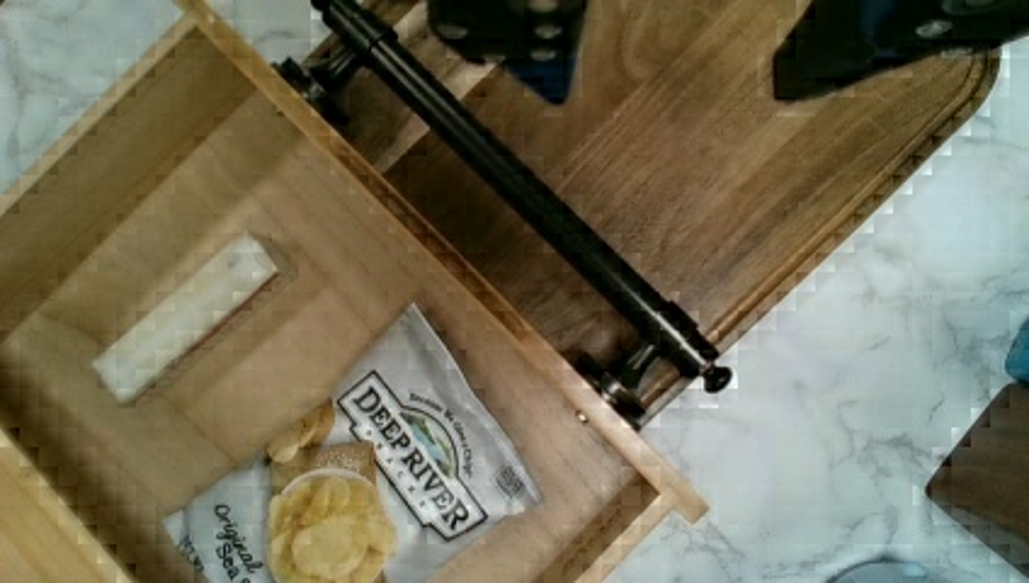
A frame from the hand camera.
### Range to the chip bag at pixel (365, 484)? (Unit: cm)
40.1 centimetres, roughly.

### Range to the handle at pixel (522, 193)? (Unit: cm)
38.8 centimetres, roughly.

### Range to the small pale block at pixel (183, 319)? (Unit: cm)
41.8 centimetres, roughly.

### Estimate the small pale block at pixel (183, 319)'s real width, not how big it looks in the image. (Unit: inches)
I'd put it at 1.1 inches.

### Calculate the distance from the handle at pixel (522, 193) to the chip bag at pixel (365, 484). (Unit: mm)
roughly 176 millimetres

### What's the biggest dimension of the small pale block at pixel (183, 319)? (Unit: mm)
115 millimetres or so.

